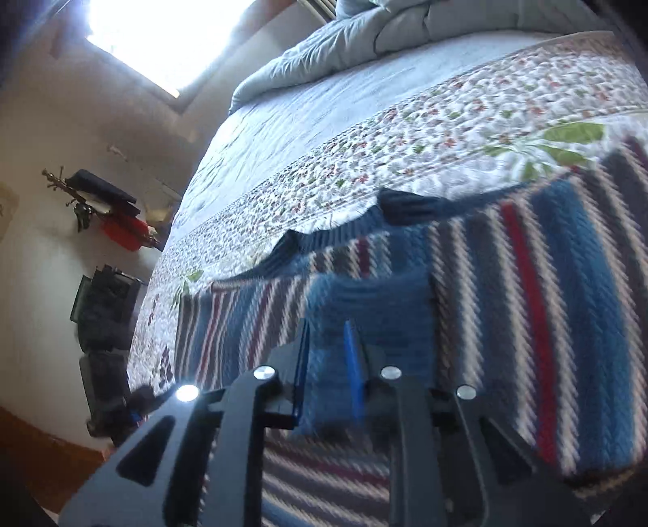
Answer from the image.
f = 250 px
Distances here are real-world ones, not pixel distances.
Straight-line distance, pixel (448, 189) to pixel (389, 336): 0.129 m.
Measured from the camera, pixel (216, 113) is 1.624 m away.
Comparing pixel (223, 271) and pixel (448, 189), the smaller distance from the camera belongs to pixel (448, 189).
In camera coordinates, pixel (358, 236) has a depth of 0.219 m.
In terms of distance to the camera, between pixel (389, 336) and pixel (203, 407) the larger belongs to pixel (389, 336).
